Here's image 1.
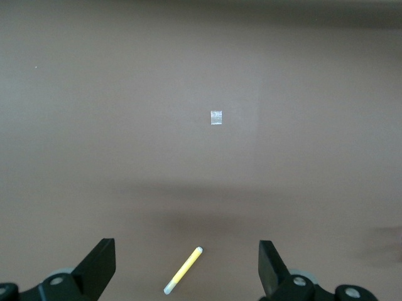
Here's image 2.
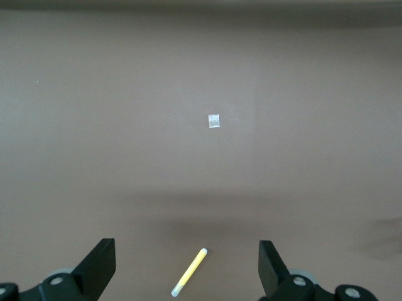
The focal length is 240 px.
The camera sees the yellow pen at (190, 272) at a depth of 55 cm.
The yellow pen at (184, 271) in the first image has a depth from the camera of 54 cm.
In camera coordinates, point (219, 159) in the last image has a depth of 55 cm.
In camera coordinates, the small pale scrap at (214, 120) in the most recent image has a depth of 55 cm.
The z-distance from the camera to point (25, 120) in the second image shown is 57 cm.
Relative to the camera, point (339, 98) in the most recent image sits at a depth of 54 cm.
